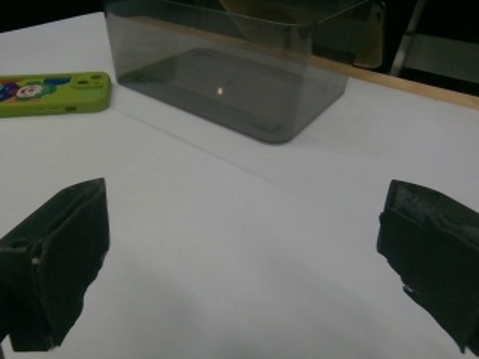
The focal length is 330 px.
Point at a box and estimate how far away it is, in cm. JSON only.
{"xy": [211, 56], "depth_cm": 27.3}
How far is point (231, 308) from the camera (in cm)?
16.7
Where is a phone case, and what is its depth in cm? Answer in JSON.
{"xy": [47, 93], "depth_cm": 32.8}
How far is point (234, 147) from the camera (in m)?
0.279
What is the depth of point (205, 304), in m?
0.168
